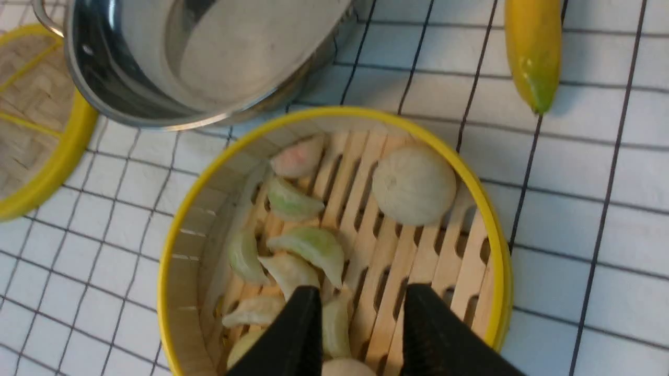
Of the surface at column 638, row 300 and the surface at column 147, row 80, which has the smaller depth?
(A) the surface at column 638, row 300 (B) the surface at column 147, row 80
A
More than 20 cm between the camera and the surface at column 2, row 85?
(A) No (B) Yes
B
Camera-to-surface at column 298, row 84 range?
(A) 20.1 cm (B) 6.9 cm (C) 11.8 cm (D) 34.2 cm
D
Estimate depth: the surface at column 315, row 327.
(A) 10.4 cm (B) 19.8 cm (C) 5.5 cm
A
